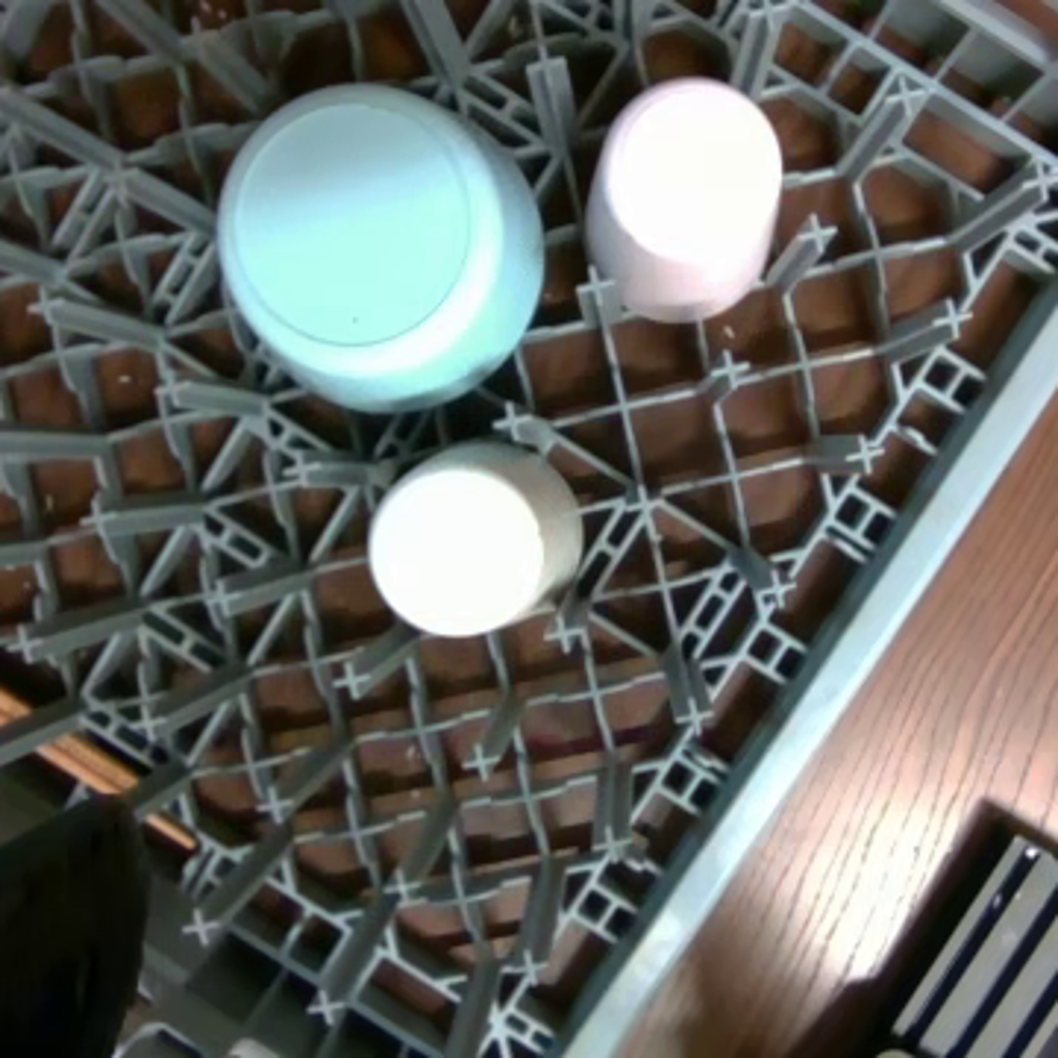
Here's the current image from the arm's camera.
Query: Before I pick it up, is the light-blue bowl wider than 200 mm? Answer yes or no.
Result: No
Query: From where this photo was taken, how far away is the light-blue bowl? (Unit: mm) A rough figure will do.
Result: The light-blue bowl has a depth from the camera of 319 mm.
